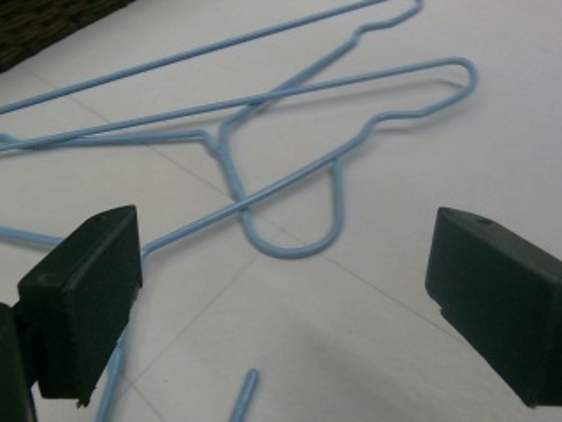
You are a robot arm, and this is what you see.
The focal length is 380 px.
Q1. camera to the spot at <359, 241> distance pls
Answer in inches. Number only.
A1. 7.0

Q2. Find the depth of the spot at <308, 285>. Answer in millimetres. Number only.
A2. 165

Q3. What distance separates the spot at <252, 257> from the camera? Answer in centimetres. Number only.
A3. 17.5

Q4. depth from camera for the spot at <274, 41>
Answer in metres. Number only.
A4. 0.291

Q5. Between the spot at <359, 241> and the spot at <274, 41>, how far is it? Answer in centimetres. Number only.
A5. 18.7

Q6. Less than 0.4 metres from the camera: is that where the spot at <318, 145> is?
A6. Yes

